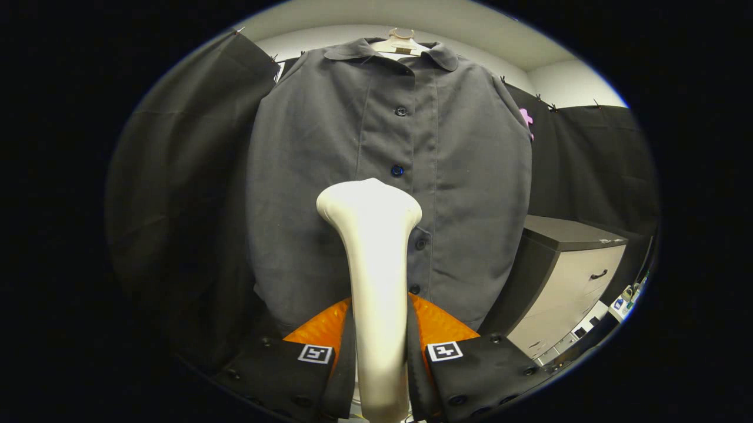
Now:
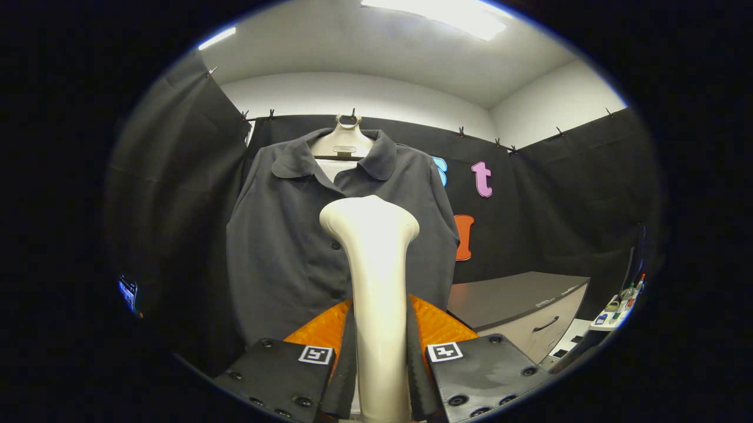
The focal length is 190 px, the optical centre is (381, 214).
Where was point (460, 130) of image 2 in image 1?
[501, 78]
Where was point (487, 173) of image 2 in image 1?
[529, 119]
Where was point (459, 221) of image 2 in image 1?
hidden
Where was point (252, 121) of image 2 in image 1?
[281, 63]
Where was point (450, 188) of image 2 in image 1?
hidden
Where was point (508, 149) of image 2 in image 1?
[549, 106]
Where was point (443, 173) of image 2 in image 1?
hidden
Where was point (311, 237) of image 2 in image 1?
[372, 105]
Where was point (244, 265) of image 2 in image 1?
[276, 139]
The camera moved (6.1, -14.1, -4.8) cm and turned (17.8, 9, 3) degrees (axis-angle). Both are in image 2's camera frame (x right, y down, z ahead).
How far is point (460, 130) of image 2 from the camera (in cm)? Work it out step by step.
Same point in image 1: (501, 78)
Lens distortion: too large to triangulate
Estimated depth: about 134.1 cm
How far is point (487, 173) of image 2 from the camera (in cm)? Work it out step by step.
Same point in image 1: (529, 119)
Lens distortion: too large to triangulate
Estimated depth: about 128.0 cm
